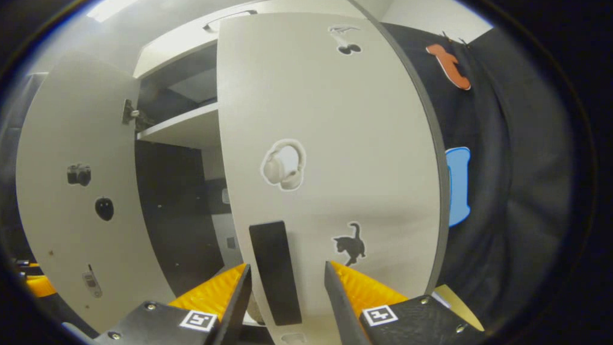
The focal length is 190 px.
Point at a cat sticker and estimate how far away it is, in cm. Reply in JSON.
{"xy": [350, 244], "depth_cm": 19.6}
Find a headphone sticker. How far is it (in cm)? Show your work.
Position in the image: (283, 161)
Edges: (262, 161), (303, 167)
Size in pixels = sqrt((303 - 262)^2 + (167 - 161)^2) = 41 px
Actual size: about 4.3 cm
Distance = focal length * actual size / size in pixels = 190 * 4.3 / 41 = 19.9 cm
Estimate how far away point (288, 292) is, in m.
0.169
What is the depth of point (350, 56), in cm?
18.4
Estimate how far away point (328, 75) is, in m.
0.188
